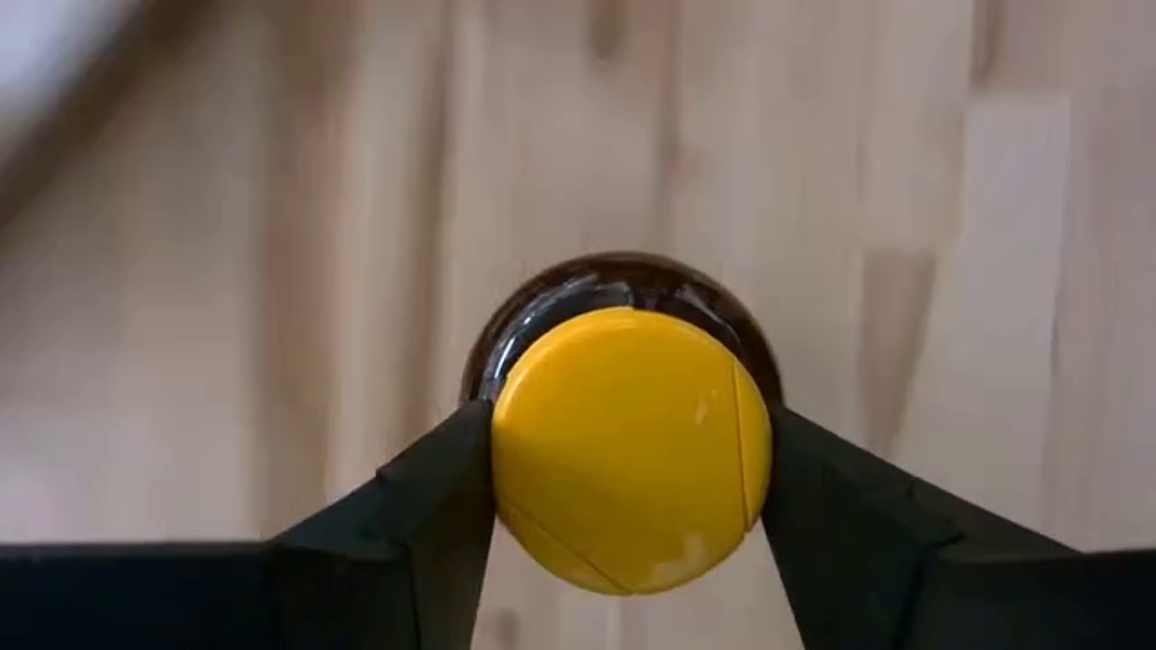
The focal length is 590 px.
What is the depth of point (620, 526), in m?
0.087
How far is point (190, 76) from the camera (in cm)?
25.0
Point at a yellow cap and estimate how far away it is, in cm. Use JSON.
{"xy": [633, 423], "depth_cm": 8.6}
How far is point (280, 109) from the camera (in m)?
0.250
